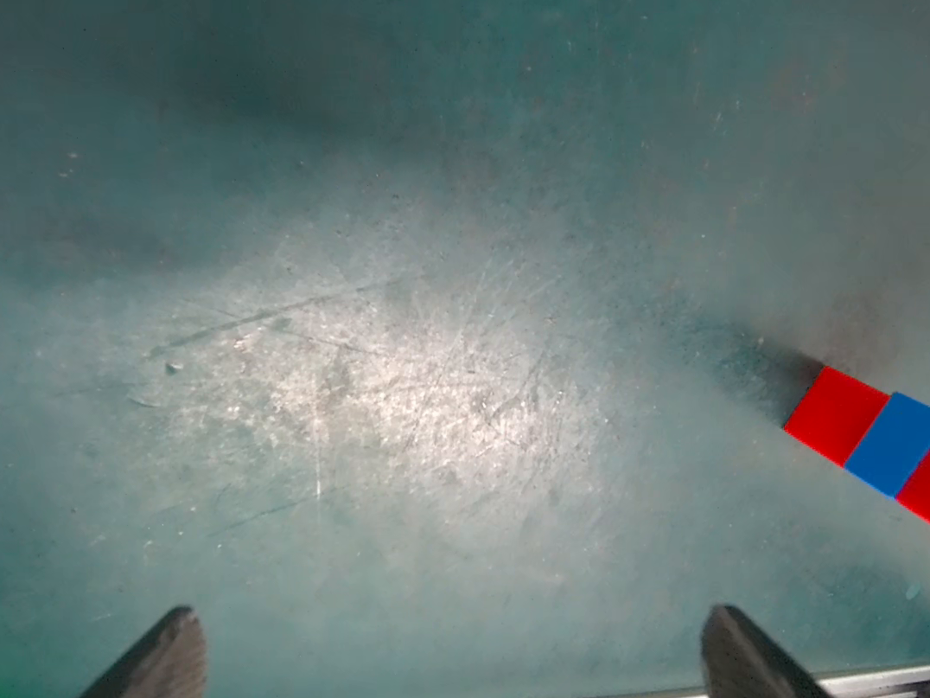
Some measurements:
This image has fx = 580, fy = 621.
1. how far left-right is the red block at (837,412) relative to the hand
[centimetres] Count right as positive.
15.1
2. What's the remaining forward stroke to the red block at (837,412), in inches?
5.0
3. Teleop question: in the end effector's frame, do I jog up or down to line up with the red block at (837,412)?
down
